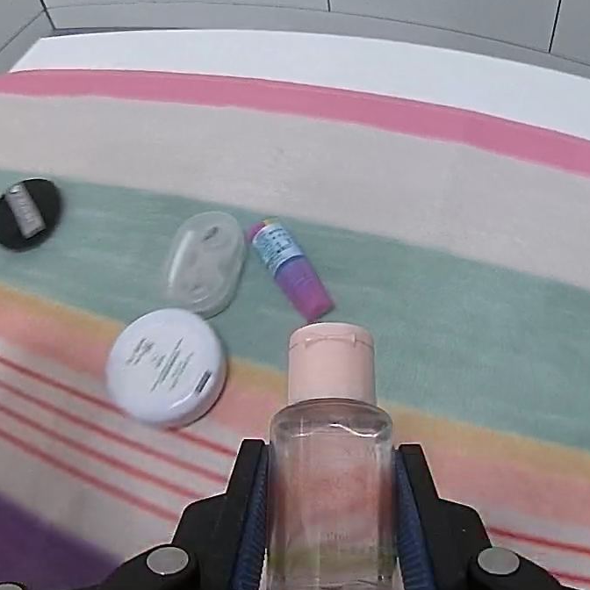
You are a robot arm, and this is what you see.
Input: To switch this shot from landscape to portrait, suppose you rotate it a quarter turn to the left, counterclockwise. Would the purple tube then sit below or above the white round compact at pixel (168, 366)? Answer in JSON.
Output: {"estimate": "above"}
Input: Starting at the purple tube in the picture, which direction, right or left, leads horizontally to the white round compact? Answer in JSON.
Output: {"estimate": "left"}
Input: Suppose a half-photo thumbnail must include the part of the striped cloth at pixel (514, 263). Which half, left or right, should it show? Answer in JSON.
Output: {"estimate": "right"}
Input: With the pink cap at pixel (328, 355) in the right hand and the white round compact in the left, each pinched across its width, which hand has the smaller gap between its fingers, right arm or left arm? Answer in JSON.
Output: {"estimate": "right arm"}
